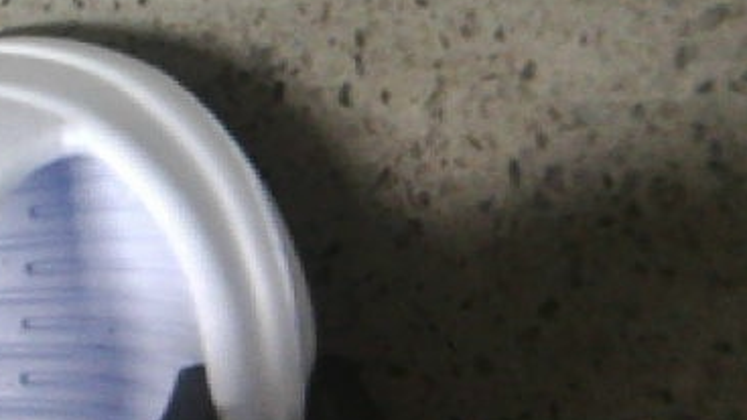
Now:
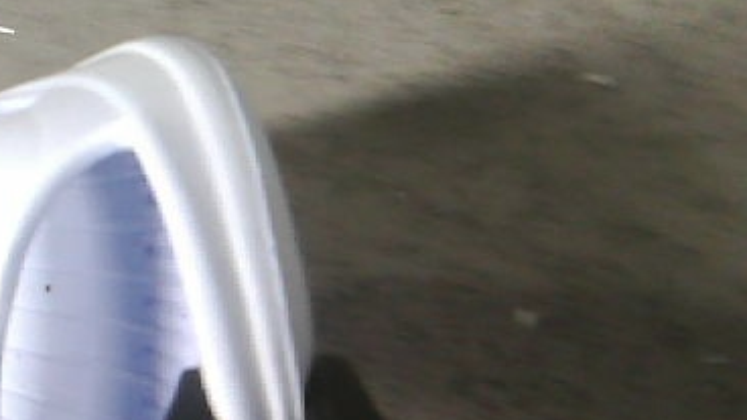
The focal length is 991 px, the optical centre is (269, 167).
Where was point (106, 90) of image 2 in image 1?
moved
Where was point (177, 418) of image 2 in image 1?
on the gripper
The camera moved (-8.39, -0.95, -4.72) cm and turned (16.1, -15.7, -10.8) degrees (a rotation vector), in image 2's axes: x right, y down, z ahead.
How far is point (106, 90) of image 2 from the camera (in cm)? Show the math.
Same point in image 1: it moved, so can't triangulate
Depth ≈ 13.1 cm
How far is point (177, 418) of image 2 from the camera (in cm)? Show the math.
Same point in image 1: it moves with the camera, so can't triangulate
Depth ≈ 10.0 cm
